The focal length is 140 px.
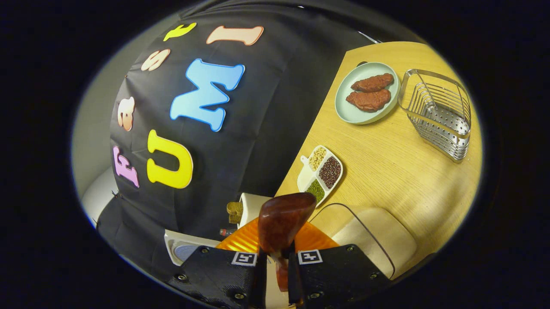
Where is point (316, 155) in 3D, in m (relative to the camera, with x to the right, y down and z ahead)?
(0.119, -0.008, 0.403)

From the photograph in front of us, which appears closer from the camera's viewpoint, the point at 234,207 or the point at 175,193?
the point at 234,207

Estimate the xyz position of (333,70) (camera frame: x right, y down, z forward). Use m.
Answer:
(0.261, -0.448, 0.470)

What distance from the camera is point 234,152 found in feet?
2.003

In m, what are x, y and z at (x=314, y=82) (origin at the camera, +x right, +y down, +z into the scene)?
(0.165, -0.371, 0.502)

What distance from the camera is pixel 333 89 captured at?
0.432 m

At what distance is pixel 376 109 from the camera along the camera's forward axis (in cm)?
21.4

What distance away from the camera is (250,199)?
398 millimetres

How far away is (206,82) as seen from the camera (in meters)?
0.479

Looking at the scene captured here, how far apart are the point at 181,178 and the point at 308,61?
0.890 m

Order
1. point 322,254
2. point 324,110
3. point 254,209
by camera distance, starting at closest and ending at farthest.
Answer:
1. point 322,254
2. point 254,209
3. point 324,110

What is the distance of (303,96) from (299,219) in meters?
0.581

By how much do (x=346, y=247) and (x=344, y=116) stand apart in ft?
1.076

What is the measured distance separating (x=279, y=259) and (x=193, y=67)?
784mm

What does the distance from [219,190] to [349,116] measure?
2.242 feet

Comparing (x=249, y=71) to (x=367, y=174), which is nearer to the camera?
(x=367, y=174)

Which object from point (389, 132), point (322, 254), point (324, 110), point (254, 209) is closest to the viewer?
point (322, 254)

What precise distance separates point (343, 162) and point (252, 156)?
1.373 feet

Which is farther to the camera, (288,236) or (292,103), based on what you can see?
(292,103)

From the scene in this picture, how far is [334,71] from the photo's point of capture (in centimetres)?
47.2

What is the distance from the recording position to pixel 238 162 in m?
0.629

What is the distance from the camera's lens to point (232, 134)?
582 millimetres

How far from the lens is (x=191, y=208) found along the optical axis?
2.238ft
